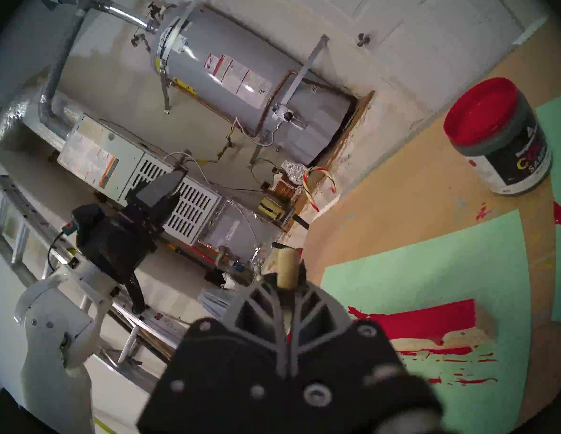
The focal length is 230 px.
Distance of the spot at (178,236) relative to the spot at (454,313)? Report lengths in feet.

5 feet

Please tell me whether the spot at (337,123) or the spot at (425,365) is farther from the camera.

The spot at (337,123)

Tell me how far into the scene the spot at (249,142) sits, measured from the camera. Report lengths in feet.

7 feet

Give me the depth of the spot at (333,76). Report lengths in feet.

5 feet

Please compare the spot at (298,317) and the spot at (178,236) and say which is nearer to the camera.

The spot at (298,317)

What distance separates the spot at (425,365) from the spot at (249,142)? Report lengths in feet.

7 feet

